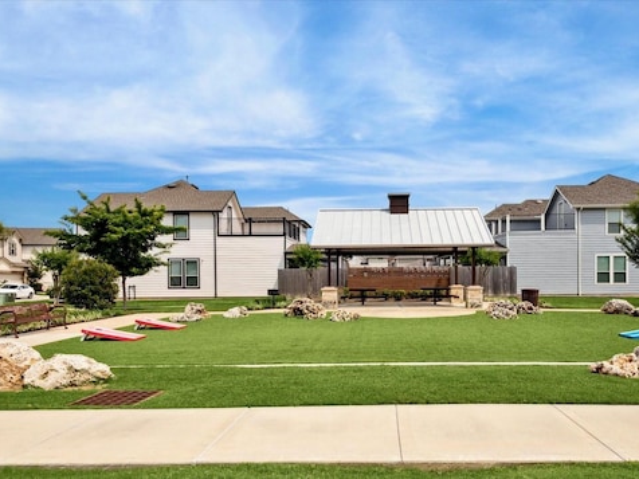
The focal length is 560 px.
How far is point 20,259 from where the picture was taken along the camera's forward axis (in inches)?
2467

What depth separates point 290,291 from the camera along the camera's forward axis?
33.0 m

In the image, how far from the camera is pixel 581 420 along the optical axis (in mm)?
6017

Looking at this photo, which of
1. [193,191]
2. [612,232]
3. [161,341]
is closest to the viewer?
[161,341]

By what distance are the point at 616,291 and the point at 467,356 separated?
27.6 metres

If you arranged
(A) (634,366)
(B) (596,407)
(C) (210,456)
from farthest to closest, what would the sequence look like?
(A) (634,366) → (B) (596,407) → (C) (210,456)

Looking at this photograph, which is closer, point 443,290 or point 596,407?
point 596,407

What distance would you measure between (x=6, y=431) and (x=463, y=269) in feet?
92.4

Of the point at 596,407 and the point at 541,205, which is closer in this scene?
the point at 596,407

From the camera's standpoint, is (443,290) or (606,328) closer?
(606,328)

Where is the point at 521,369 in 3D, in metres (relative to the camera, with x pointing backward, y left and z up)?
(-8.98, -3.31, -2.13)

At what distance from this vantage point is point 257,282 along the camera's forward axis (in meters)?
37.3

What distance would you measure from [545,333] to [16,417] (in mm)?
12013

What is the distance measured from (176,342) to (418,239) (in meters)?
13.5

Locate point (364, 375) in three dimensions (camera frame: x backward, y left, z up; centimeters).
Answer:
(-876, -71, -212)

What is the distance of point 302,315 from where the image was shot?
2026 centimetres

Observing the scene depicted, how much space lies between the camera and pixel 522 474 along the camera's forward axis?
14.7ft

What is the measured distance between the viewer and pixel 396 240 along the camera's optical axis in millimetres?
24514

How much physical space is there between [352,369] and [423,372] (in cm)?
117

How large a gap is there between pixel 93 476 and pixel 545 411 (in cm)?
482

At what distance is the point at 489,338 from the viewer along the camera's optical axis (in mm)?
13264

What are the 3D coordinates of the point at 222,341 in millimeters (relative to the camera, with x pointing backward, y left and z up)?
(-13703, 2316, -2448)

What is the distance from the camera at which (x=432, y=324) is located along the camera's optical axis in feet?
56.3
